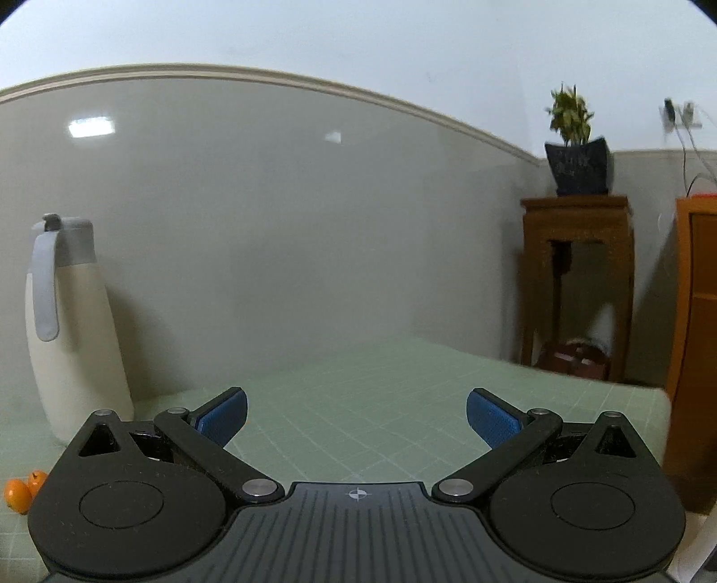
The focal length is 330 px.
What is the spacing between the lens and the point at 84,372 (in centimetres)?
27.1

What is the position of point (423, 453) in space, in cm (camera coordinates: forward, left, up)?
(29.7, -6.6, -13.9)

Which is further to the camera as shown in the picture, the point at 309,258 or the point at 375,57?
the point at 375,57

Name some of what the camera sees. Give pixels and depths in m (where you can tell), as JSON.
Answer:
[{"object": "wooden cabinet", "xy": [697, 337]}, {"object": "wooden stand", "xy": [576, 220], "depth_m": 0.719}, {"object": "potted plant", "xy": [575, 152], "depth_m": 0.706}]

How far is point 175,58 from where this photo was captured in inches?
16.00

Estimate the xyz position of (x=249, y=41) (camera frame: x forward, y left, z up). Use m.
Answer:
(0.477, 0.206, 0.519)

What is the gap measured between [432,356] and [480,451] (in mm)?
299

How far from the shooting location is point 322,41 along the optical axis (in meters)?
0.56

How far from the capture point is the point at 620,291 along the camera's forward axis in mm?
654

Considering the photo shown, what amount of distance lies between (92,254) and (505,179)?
1064 millimetres

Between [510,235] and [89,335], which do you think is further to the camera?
[510,235]

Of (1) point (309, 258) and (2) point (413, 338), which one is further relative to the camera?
(2) point (413, 338)

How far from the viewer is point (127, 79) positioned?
35.9cm

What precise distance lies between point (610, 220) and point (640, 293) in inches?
17.53

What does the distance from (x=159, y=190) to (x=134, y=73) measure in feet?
0.76

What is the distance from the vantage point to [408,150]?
2.290 ft

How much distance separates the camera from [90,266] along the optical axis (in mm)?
294

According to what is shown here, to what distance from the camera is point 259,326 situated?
21.43 inches
